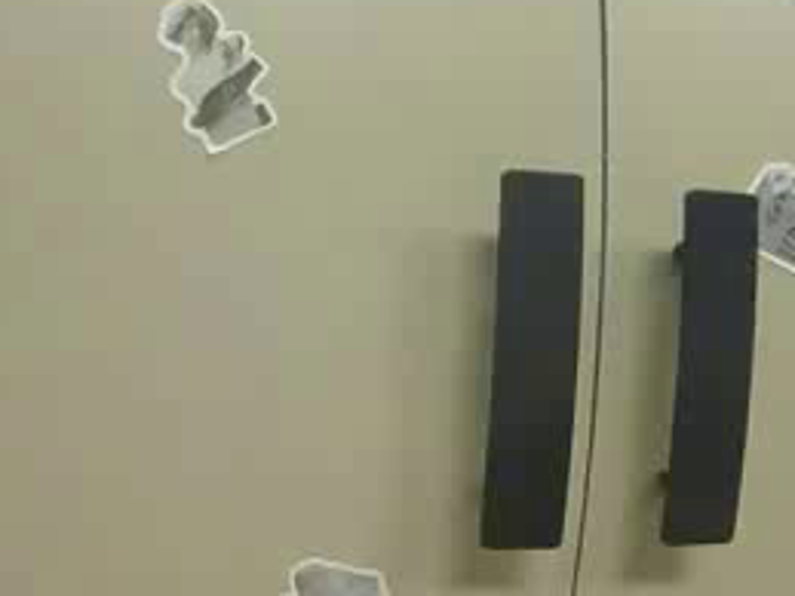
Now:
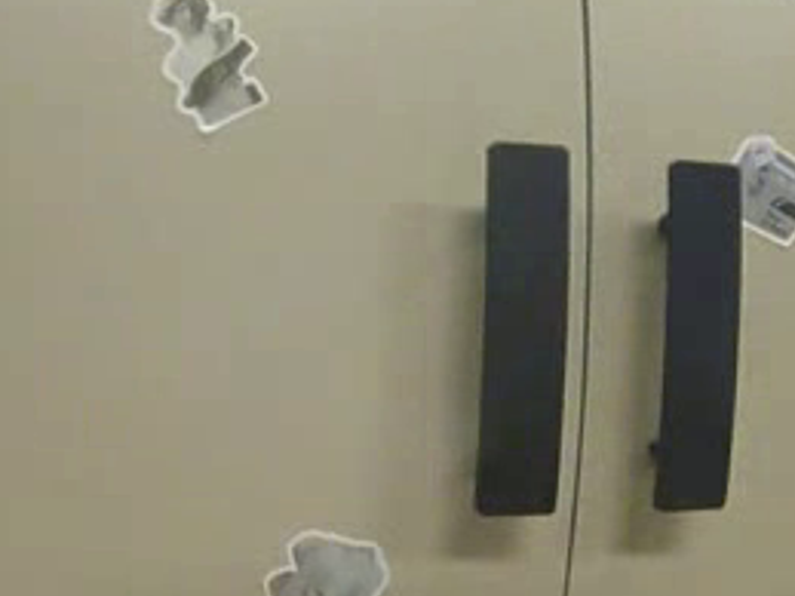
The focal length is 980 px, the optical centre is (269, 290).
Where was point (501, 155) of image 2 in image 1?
[515, 182]
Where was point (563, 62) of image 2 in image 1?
[579, 85]
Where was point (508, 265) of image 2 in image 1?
[518, 293]
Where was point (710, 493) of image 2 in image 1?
[717, 526]
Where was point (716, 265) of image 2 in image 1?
[731, 295]
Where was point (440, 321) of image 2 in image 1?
[448, 345]
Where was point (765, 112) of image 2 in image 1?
[784, 137]
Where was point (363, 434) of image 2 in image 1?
[368, 459]
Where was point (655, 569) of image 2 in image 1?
out of view
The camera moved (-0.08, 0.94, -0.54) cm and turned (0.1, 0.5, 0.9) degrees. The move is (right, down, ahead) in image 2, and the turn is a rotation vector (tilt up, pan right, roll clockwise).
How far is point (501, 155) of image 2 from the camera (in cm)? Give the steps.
In image 1: (515, 182)
Lens distortion: too large to triangulate
Depth by eye ≈ 32.5 cm
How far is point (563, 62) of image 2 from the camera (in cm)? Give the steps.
In image 1: (579, 85)
Lens distortion: too large to triangulate
Depth by eye ≈ 36.0 cm
